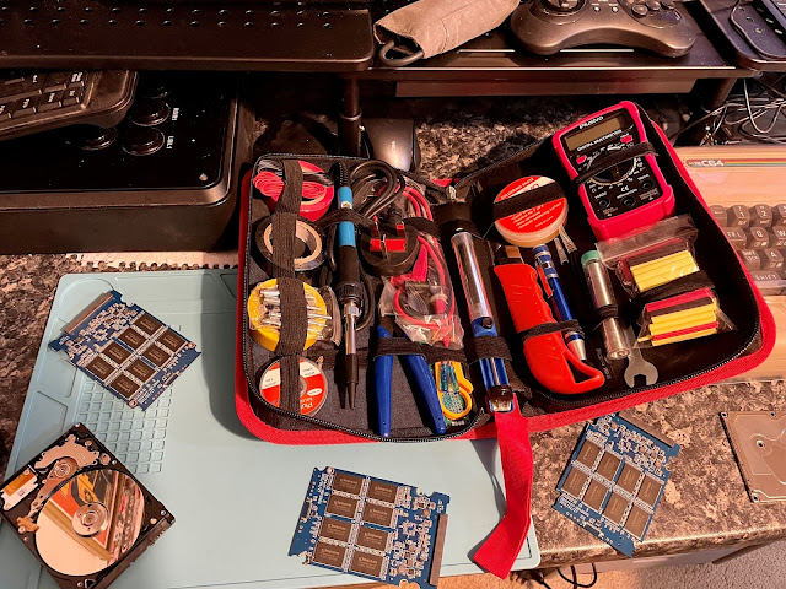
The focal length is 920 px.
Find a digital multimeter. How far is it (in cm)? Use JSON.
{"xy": [620, 180], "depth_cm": 76.8}
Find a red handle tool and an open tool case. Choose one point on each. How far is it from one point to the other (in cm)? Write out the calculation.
Red handle tool: pixel (544, 345), depth ≈ 71.8 cm
Open tool case: pixel (509, 345), depth ≈ 74.8 cm
Difference in the image plane ≈ 2.4 cm
Depth difference = 74.8 − 71.8 = 3.0 cm
Straight-line distance = √(difference in the image plane² + depth difference²) = √(2.4² + 3.0²) = 3.8 cm
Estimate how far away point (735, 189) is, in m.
0.871
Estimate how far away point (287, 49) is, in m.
0.713
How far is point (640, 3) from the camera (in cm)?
77.9
